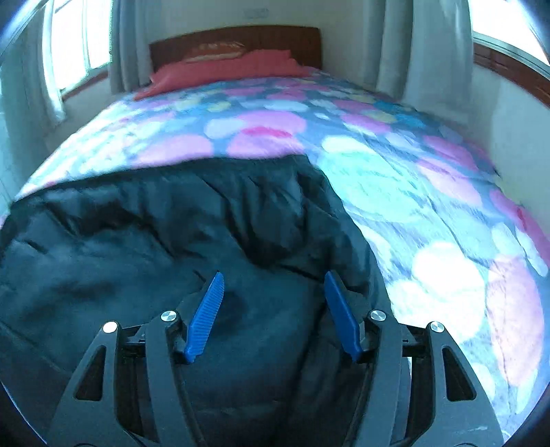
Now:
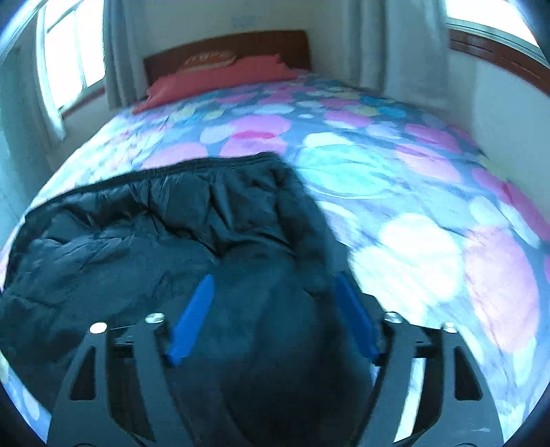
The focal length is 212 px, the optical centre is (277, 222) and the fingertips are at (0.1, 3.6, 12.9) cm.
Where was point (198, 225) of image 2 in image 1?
[208, 242]
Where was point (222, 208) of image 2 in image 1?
[238, 222]
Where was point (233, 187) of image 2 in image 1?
[252, 196]
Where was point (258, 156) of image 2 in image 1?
[283, 158]
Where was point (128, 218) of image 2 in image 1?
[116, 229]
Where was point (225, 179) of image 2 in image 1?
[242, 185]
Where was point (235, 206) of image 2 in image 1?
[255, 221]
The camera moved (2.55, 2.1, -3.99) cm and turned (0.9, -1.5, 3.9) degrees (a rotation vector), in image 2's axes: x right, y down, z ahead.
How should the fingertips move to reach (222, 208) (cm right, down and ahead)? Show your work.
Same point in image 1: (238, 222)
Lens distortion: small
Without the rotation = (238, 222) rotated by (-0.9, 1.5, -3.9) degrees = (244, 228)
Shift in x = 244 - 222 = 22 px
Pixels from centre = 244 - 277 = -33 px
Depth = (focal length * move right - pixels from centre * move ahead) / shift = (212 * 2.55 - (-33) * (-3.99)) / 22 = (540.6 - 131.67) / 22 = 408.93 / 22 = 18.6 cm
Right of the camera = (x - centre x) * depth / focal length = (222 - 277) * 18.6 / 212 = -4.8 cm
Down from the camera = (y - centre y) * depth / focal length = (208 - 222) * 18.6 / 212 = -1.2 cm
Offset = (right, down, depth) - fingertips = (-4.8, -1.2, 18.6) - (0.1, 3.6, 12.9) = (-4.9, -4.8, 5.7) cm
Would the fingertips close on that exact spot? no
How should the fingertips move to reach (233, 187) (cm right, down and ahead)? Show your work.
Same point in image 1: (252, 196)
Lens distortion: small
Without the rotation = (252, 196) rotated by (-0.9, 1.5, -3.9) degrees = (256, 201)
Shift in x = 256 - 233 = 23 px
Pixels from centre = 256 - 277 = -21 px
Depth = (focal length * move right - pixels from centre * move ahead) / shift = (212 * 2.55 - (-21) * (-3.99)) / 23 = (540.6 - 83.79) / 23 = 456.81 / 23 = 19.9 cm
Right of the camera = (x - centre x) * depth / focal length = (233 - 277) * 19.9 / 212 = -4.1 cm
Down from the camera = (y - centre y) * depth / focal length = (187 - 222) * 19.9 / 212 = -3.3 cm
Offset = (right, down, depth) - fingertips = (-4.1, -3.3, 19.9) - (0.1, 3.6, 12.9) = (-4.2, -6.9, 7.0) cm
Would the fingertips close on that exact spot? no
